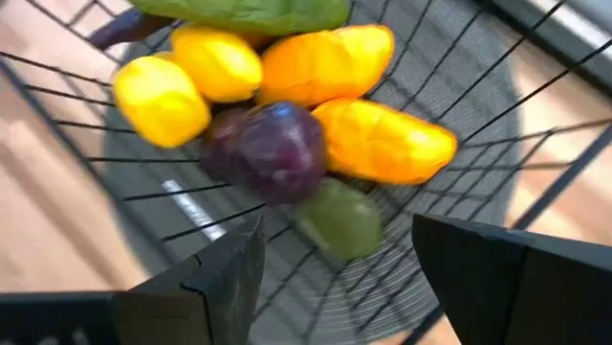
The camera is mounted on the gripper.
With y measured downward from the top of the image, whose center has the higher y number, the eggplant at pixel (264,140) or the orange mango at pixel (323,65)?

The eggplant.

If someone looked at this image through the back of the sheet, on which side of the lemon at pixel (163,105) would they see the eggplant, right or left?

Left.

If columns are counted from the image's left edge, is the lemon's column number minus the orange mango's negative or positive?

Negative.

